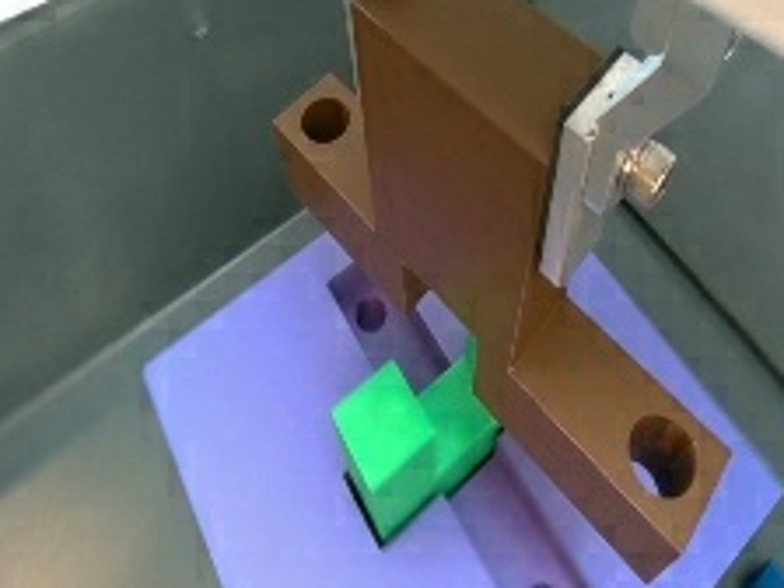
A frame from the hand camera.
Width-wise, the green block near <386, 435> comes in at 1.3 in.
